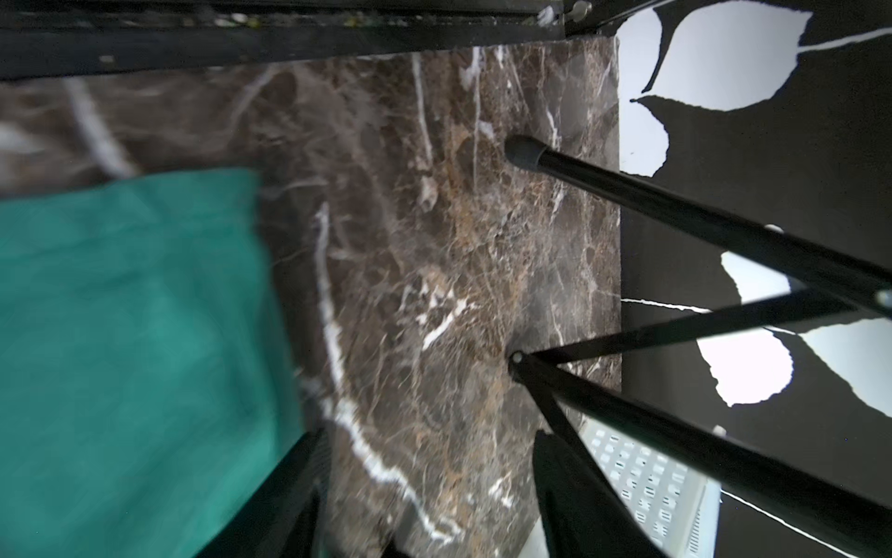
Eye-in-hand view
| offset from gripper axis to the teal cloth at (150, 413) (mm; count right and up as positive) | (-90, 8) |
